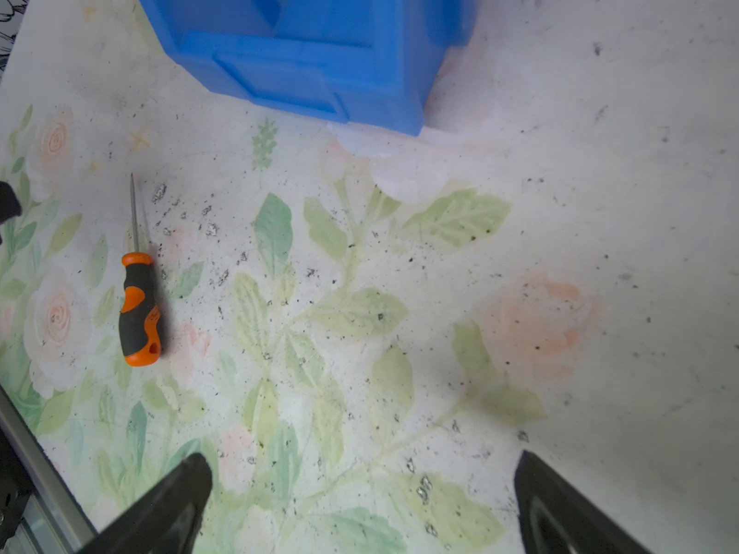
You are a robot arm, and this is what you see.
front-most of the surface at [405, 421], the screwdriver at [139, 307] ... The surface at [405, 421].
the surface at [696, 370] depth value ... 12.3 centimeters.
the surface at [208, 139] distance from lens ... 23.3 centimeters.
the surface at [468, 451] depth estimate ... 14.7 centimeters.
